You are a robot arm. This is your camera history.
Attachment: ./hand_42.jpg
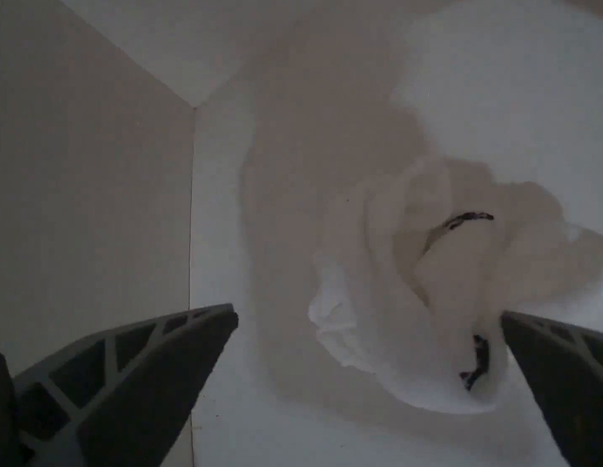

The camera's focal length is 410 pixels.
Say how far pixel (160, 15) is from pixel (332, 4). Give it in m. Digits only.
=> 0.172
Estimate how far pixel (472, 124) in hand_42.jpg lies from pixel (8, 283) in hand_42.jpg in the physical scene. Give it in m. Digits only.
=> 0.272
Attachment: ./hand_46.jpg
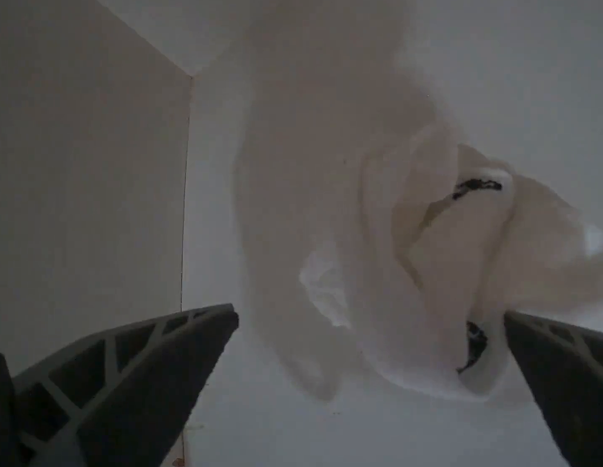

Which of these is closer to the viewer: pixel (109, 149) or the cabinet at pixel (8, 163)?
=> cabinet at pixel (8, 163)
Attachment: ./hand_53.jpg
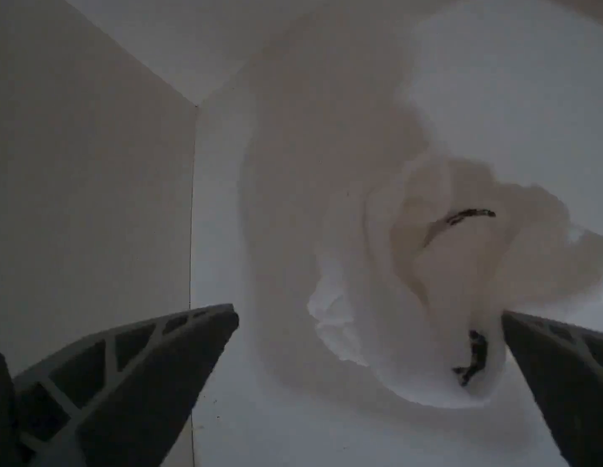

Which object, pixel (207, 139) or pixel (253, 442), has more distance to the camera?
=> pixel (207, 139)
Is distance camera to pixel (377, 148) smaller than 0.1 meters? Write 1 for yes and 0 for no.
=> 0
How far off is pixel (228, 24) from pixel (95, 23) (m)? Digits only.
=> 0.131
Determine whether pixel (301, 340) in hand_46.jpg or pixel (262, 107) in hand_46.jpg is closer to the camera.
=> pixel (301, 340) in hand_46.jpg
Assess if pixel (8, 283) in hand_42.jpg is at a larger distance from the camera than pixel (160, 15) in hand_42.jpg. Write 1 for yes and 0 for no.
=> 0
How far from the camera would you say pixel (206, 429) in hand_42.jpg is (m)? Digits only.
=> 0.246
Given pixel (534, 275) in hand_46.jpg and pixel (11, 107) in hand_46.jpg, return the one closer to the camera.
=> pixel (534, 275) in hand_46.jpg
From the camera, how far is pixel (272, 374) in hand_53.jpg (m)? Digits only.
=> 0.229
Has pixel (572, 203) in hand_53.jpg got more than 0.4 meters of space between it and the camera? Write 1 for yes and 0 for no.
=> 0
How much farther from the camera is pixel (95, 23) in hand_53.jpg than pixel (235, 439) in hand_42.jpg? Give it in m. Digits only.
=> 0.156
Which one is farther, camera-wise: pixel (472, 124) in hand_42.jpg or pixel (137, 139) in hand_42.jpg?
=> pixel (137, 139) in hand_42.jpg
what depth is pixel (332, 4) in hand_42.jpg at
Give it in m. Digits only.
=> 0.386
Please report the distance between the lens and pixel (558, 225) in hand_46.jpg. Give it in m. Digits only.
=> 0.137
